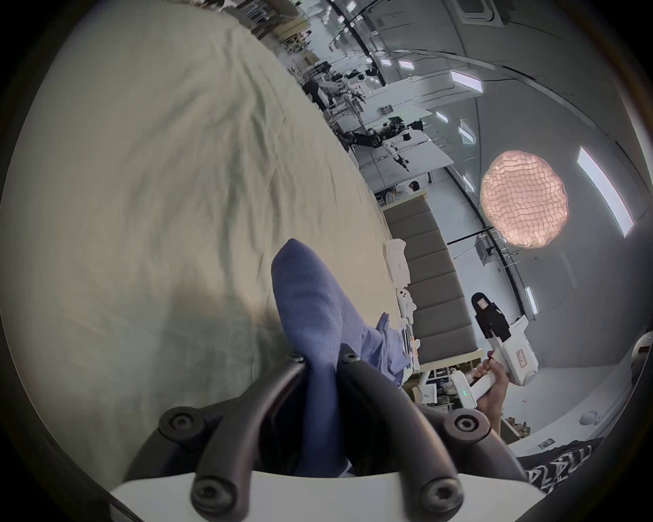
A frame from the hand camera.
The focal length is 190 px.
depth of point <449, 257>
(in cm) about 103.8 centimeters
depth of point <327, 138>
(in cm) about 64.4 centimeters
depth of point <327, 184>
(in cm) about 41.9 centimeters
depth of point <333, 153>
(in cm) about 62.6 centimeters
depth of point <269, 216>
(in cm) about 19.7 centimeters
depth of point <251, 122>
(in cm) about 21.0 centimeters
